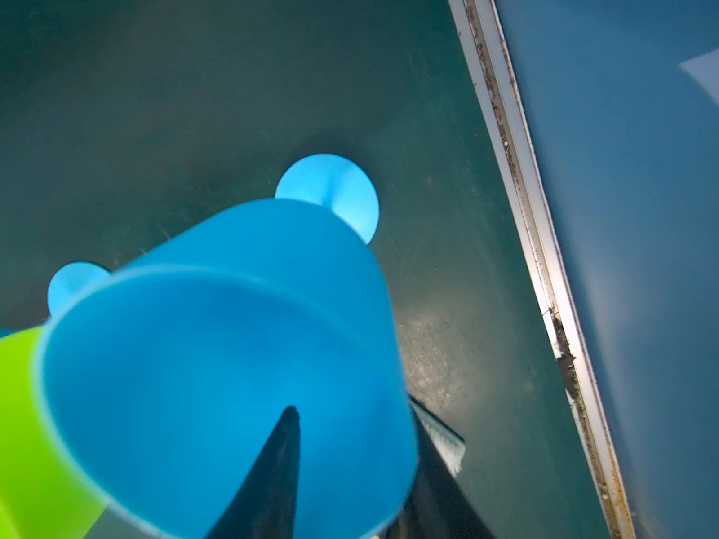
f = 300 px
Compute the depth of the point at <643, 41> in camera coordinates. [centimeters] Along the camera's viewing axis, the point at <643, 41> is 13.9cm out.
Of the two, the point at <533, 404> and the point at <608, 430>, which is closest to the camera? Of the point at <533, 404> and the point at <608, 430>, the one in front from the camera's view is the point at <533, 404>.
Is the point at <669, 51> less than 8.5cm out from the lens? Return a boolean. False
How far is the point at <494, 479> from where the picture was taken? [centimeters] From where the picture was taken, the point at <494, 479> is about 27.7cm away.
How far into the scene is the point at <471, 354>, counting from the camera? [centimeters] Measured from the camera, the point at <471, 354> is 24.6cm away.
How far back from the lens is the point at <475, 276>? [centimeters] In camera coordinates, the point at <475, 276> has a depth of 23.0cm.
